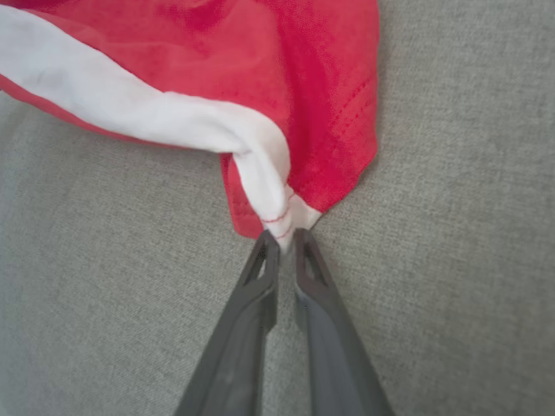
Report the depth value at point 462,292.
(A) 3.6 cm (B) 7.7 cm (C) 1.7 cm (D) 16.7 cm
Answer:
(B) 7.7 cm
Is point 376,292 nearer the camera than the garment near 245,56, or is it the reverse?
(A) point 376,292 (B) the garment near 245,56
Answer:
(A) point 376,292
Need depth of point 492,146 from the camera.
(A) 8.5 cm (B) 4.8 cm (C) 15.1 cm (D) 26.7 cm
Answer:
(A) 8.5 cm
